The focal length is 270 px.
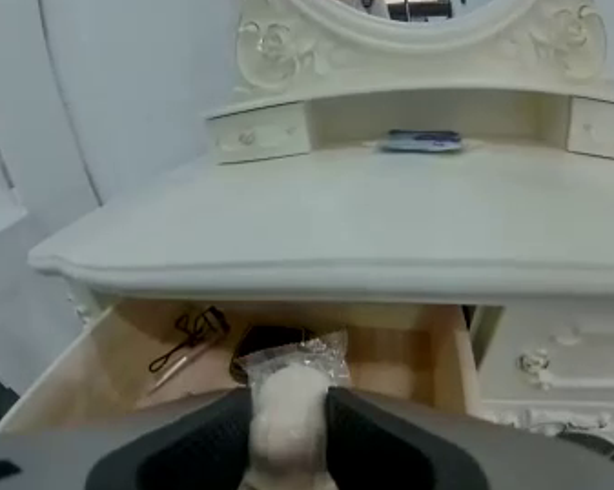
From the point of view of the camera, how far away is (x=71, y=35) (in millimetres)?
510

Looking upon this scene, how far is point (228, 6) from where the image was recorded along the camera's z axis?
43.0 cm

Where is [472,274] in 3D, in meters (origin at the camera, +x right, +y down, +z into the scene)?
(0.086, 0.015, 0.132)

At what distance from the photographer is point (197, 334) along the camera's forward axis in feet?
0.921

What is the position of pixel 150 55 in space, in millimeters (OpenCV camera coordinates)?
(-358, -448, 514)

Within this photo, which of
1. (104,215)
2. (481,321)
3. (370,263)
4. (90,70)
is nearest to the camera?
(370,263)

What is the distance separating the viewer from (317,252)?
0.163 meters

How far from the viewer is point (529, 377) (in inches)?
6.78

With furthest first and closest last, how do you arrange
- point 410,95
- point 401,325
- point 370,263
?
1. point 410,95
2. point 401,325
3. point 370,263

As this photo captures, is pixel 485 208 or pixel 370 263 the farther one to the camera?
pixel 485 208

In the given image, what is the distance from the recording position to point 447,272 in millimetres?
134

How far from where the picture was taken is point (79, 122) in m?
0.657

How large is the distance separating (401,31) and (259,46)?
0.794ft

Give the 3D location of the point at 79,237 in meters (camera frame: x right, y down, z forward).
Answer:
(-0.262, -0.010, 0.259)

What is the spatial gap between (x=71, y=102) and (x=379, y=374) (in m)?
1.037

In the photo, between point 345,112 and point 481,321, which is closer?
point 481,321

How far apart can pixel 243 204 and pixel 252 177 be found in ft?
0.322

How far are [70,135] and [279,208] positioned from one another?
0.902 metres

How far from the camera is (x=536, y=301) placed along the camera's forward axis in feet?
0.440

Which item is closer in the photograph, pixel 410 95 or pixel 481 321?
pixel 481 321

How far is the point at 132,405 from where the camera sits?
21.9 cm

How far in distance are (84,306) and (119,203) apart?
16.0cm

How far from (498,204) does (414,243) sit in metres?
0.093
